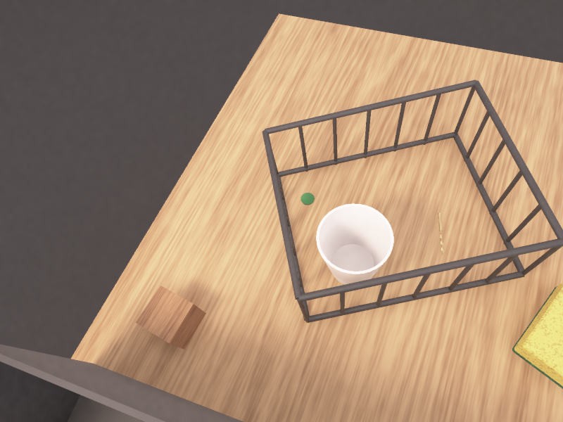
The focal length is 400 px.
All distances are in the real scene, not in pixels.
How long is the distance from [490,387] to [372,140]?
14.81 inches

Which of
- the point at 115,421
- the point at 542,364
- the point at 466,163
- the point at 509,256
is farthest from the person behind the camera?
the point at 466,163

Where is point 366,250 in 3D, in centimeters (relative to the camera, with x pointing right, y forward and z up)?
(11.8, 55.7, -5.4)

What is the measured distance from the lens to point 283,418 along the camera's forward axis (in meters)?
0.481

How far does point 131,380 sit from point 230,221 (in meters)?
0.250

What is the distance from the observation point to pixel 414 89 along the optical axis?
0.676 m

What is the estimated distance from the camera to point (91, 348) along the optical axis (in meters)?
0.552

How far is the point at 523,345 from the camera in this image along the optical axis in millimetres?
450

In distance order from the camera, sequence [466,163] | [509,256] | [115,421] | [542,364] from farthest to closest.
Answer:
[466,163]
[115,421]
[542,364]
[509,256]

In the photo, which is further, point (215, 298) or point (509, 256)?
point (215, 298)

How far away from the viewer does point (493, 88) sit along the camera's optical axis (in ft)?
2.151

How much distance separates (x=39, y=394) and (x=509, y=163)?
0.682m

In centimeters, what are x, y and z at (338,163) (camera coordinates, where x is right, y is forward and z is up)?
(8.9, 62.7, 7.4)

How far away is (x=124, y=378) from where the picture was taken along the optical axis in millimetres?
490

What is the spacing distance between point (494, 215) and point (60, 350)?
137.1 cm

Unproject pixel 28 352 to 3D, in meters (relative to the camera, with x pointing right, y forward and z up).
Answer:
(-0.257, 0.408, -0.144)

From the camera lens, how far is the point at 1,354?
1.094 ft

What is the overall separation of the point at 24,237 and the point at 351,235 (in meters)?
1.490

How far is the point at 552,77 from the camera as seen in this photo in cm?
65.0

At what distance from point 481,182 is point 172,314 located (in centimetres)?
45.6

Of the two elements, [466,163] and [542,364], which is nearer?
[542,364]

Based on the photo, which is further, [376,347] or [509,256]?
[376,347]

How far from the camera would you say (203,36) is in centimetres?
194.4
